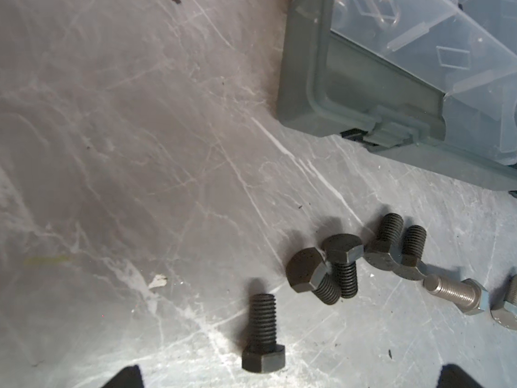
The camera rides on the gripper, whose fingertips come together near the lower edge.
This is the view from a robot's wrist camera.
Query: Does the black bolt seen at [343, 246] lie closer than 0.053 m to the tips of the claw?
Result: No.
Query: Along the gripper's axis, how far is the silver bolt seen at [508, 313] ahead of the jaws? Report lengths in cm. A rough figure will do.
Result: About 14 cm along the axis.
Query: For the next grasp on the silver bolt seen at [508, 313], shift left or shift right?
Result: Easy: right.
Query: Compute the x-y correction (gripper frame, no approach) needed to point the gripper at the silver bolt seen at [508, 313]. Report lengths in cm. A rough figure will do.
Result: Move the gripper 19 cm right and 11 cm down.
